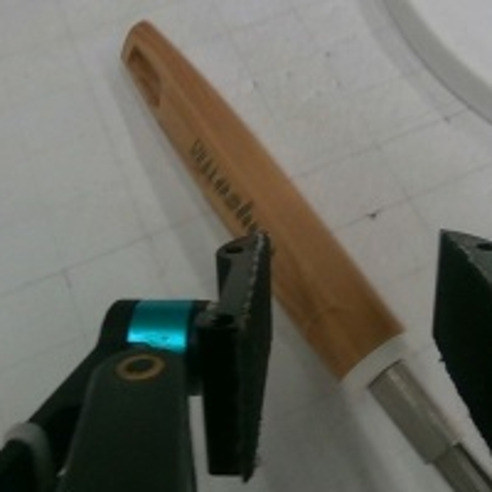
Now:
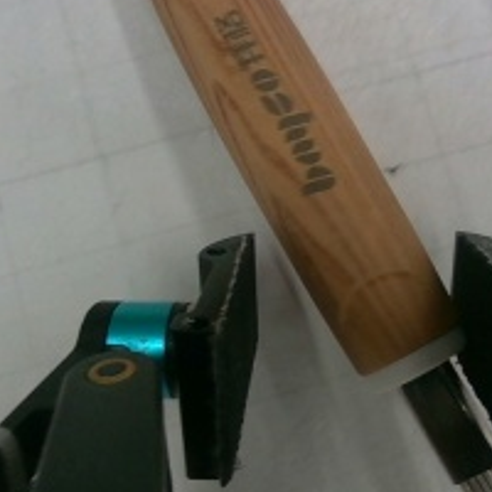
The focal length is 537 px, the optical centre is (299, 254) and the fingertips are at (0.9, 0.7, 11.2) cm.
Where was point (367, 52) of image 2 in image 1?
[339, 137]
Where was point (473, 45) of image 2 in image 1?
[415, 121]
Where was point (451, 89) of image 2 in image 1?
[405, 153]
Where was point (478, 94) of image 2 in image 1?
[426, 153]
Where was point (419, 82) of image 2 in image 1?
[380, 151]
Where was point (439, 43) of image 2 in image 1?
[389, 123]
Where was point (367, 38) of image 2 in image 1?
[337, 127]
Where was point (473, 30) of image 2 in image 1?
[412, 112]
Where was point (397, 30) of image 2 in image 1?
[357, 119]
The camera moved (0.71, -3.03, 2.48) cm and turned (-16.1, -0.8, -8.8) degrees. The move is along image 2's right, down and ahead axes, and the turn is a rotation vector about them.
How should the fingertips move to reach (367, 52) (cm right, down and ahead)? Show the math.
Match in image 1: (339, 137)
Lens distortion: small
Corrected for the turn = (339, 137) rotated by (16.1, 0.8, 8.8) degrees = (383, -26)
Shift in y = -26 - 52 = -78 px
Pixels from centre = -26 - 254 = -280 px
Depth = (focal length * move down - pixels from centre * move ahead) / shift = (537 * (-3.03) - (-280) * 2.48) / (-78) = (-1627.11 - (-694.4)) / (-78) = -932.71 / (-78) = 12.0 cm
Right of the camera = (x - centre x) * depth / focal length = (367 - 299) * 12.0 / 537 = 1.5 cm
Down from the camera = (y - centre y) * depth / focal length = (52 - 254) * 12.0 / 537 = -4.5 cm
From the fingertips = (right, down, depth) - fingertips = (1.5, -4.5, 12.0) - (0.9, 0.7, 11.2) = (0.6, -5.2, 0.8) cm
Is that point where the fingertips would close? no
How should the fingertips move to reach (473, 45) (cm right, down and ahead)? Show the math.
Match in image 1: (415, 121)
Lens distortion: small
Corrected for the turn = (415, 121) rotated by (16.1, 0.8, 8.8) degrees = (471, -33)
Shift in y = -33 - 45 = -78 px
Pixels from centre = -33 - 254 = -287 px
Depth = (focal length * move down - pixels from centre * move ahead) / shift = (537 * (-3.03) - (-287) * 2.48) / (-78) = (-1627.11 - (-711.76)) / (-78) = -915.35 / (-78) = 11.7 cm
Right of the camera = (x - centre x) * depth / focal length = (473 - 299) * 11.7 / 537 = 3.8 cm
Down from the camera = (y - centre y) * depth / focal length = (45 - 254) * 11.7 / 537 = -4.6 cm
From the fingertips = (right, down, depth) - fingertips = (3.8, -4.6, 11.7) - (0.9, 0.7, 11.2) = (2.9, -5.3, 0.5) cm
Is that point where the fingertips would close? no
